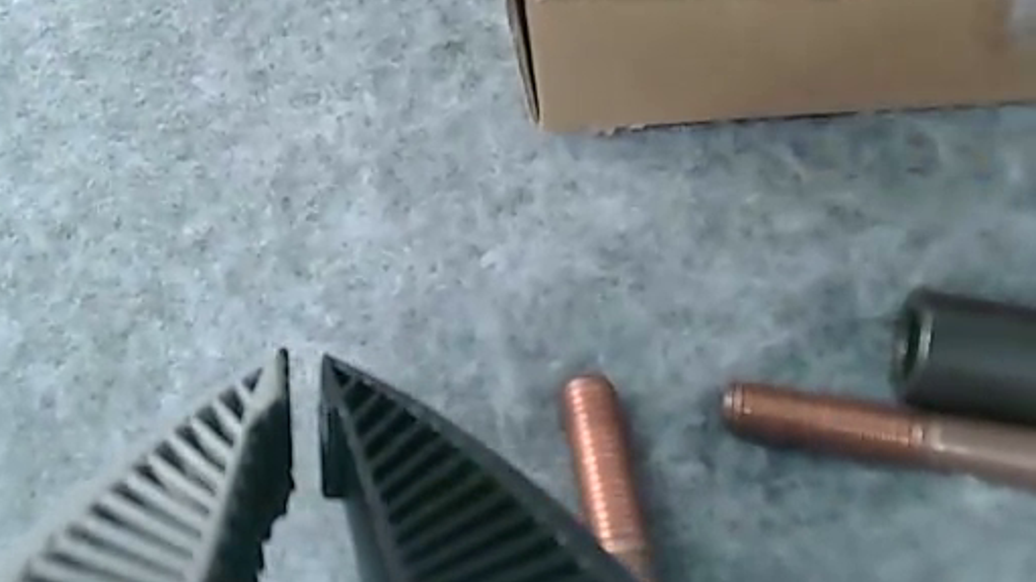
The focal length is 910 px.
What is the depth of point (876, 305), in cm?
16.0
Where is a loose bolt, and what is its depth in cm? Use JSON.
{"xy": [609, 475], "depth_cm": 15.0}
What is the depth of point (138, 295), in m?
0.201
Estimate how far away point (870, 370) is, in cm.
15.6
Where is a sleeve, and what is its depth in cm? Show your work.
Position in the image: (970, 355)
Edge pixels: (960, 413), (978, 299)
Apparent span = sqrt((978 - 960)^2 + (413 - 299)^2) = 115 px
Physical span ≈ 1.8 cm
Depth = focal length * physical span / apparent span = 910 * 1.8 / 115 = 14.2 cm
